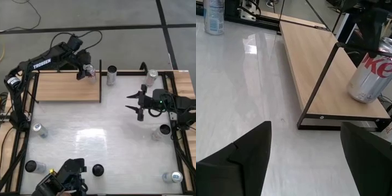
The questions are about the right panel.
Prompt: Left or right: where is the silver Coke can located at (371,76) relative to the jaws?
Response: right

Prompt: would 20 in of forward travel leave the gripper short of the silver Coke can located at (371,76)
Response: no

